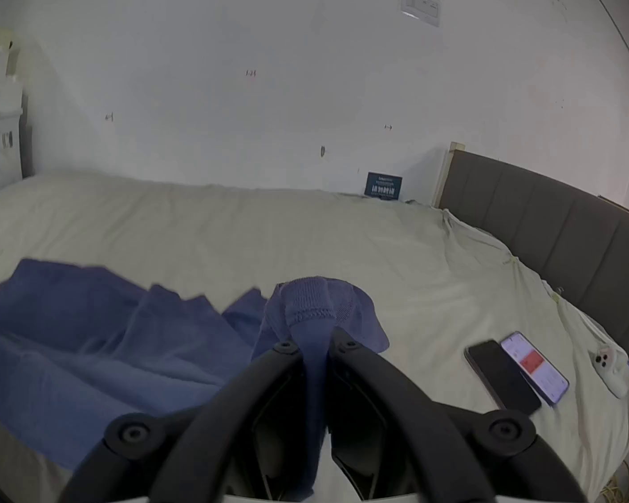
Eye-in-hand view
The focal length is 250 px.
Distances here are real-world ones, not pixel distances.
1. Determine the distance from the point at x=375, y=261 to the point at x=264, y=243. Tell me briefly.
About 0.254 meters.
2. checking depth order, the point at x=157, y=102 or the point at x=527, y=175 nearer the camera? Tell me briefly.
Looks like the point at x=527, y=175.
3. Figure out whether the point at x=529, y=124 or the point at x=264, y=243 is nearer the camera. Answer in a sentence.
The point at x=264, y=243 is in front.
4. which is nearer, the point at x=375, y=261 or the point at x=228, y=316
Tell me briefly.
the point at x=228, y=316
